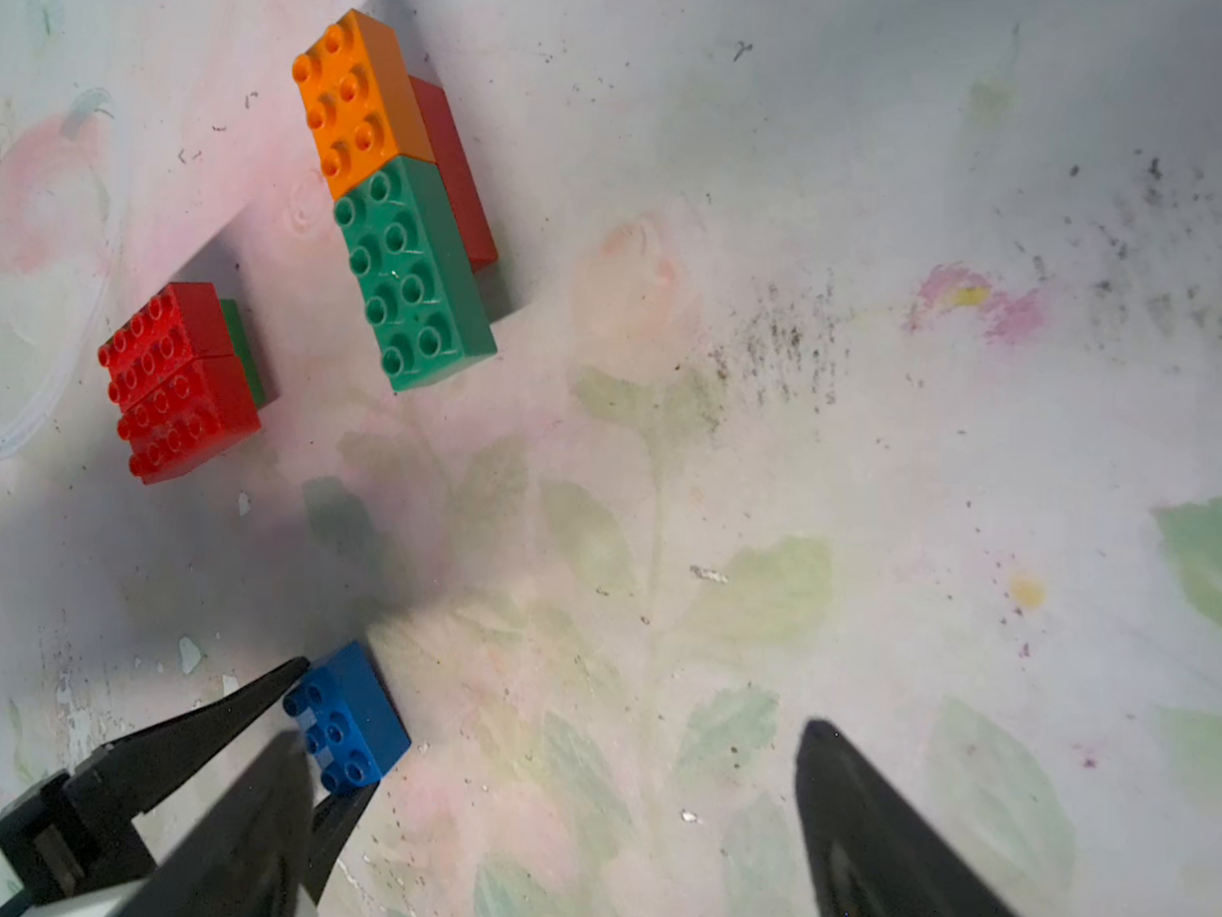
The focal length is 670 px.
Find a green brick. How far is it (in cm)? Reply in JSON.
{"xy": [411, 267], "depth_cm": 21.3}
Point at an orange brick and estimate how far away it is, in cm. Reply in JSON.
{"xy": [351, 72], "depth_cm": 21.6}
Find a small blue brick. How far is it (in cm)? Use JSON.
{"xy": [338, 703], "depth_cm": 26.9}
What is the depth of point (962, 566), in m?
0.176
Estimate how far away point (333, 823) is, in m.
0.256
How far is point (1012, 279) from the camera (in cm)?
16.6
